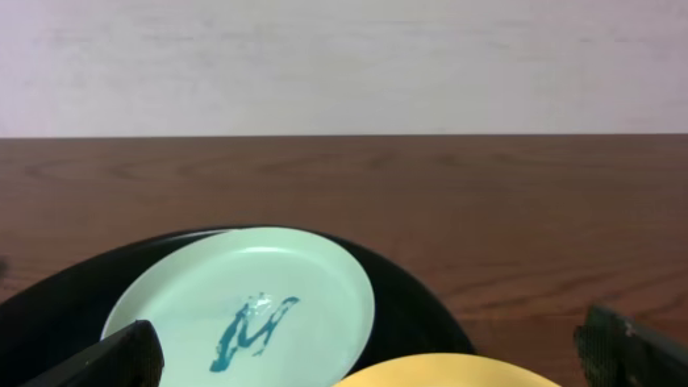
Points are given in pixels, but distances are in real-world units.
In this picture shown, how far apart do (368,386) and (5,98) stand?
71.3 cm

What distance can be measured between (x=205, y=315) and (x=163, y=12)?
0.439m

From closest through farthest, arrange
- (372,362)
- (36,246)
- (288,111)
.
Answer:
(372,362)
(36,246)
(288,111)

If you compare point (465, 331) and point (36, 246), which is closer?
point (465, 331)

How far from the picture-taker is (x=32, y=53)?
0.625 meters

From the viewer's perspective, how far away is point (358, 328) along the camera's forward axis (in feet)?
1.049

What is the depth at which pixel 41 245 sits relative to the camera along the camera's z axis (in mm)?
461

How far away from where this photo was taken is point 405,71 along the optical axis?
596 millimetres

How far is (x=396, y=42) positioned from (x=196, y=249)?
1.239 ft

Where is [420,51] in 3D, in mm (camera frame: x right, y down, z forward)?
(105, -194, 583)

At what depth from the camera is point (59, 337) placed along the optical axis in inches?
13.22

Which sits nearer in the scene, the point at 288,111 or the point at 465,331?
the point at 465,331

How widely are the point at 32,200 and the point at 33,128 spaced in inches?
7.47

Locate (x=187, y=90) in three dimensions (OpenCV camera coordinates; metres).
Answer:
(-0.230, -0.152, 0.634)

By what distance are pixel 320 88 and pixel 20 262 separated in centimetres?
40.8

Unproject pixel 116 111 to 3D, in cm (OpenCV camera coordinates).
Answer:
(-34.5, -12.5, 65.6)

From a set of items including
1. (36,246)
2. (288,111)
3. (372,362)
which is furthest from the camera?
(288,111)

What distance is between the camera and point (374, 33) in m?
0.576

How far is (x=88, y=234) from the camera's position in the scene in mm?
477

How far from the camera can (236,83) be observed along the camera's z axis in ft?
2.047

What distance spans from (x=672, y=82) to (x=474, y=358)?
0.555 m

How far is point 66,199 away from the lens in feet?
1.814

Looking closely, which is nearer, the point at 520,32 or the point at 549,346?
the point at 549,346
